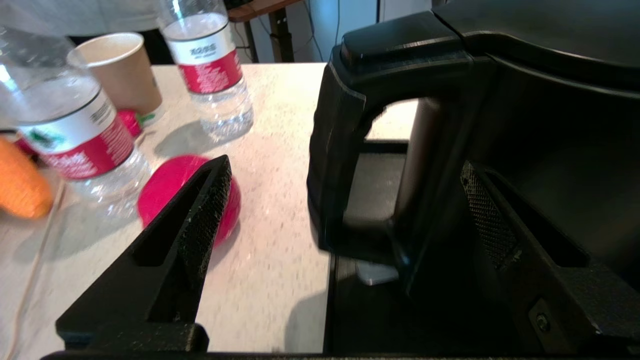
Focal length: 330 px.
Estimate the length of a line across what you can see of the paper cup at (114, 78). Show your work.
Real size ~ 9.3 cm
Endpoints: (102, 36), (124, 109)
Apparent size = sqrt((124 - 102)**2 + (109 - 36)**2) = 76 px
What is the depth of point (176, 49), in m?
0.308
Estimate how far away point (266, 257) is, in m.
0.273
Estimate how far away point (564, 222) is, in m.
0.135
